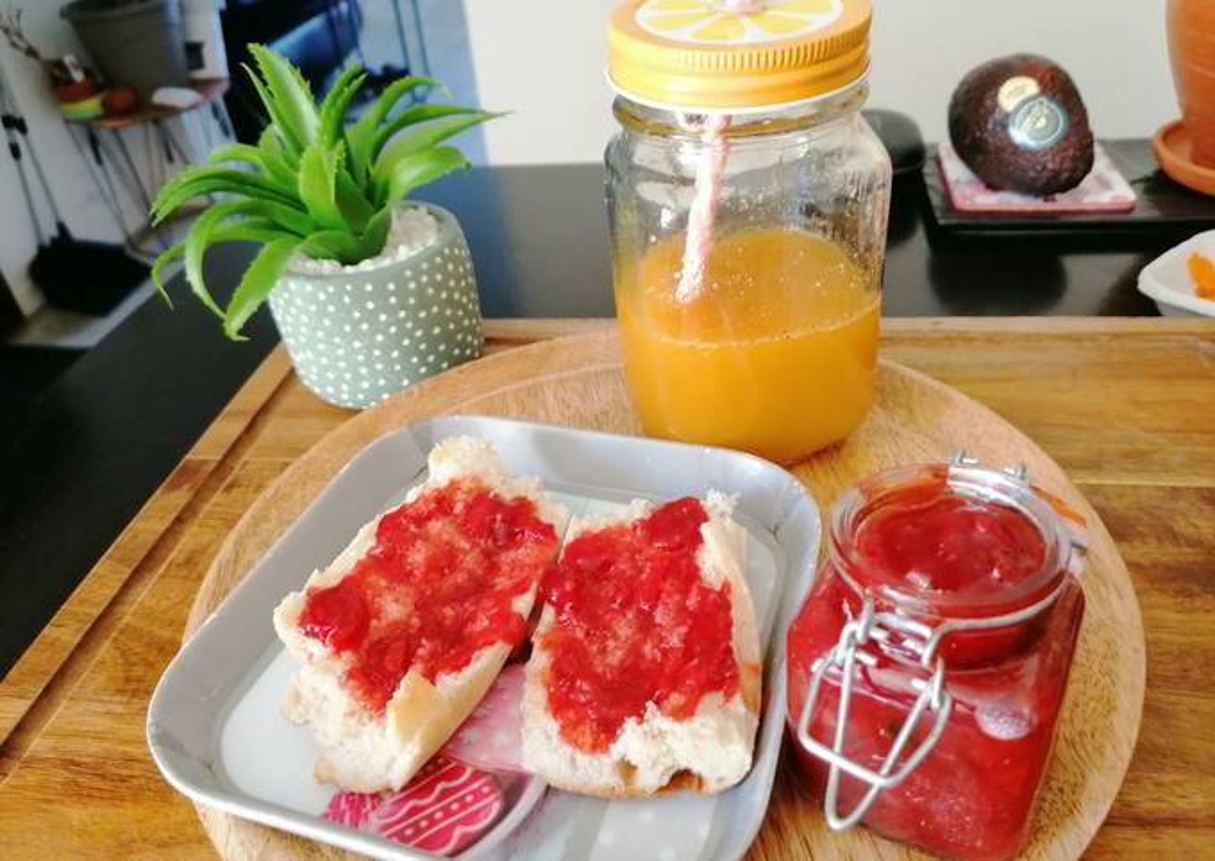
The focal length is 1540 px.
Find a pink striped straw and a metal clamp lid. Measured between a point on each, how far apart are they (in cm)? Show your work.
Pink striped straw: pixel (704, 208), depth: about 49.5 cm
Metal clamp lid: pixel (926, 688), depth: about 38.4 cm
Offset across the image: about 14.4 cm
Depth offset = 49.5 - 38.4 = 11.1 cm
Straight-line distance = sqrt(offset across the image^2 + depth offset^2) = sqrt(14.4^2 + 11.1^2) = 18.2 cm
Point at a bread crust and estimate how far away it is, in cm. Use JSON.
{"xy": [413, 699], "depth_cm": 44.6}
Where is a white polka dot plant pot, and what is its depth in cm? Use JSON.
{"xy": [381, 320], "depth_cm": 58.4}
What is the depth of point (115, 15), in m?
0.897
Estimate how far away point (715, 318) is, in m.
0.513
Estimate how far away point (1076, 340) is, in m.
0.609
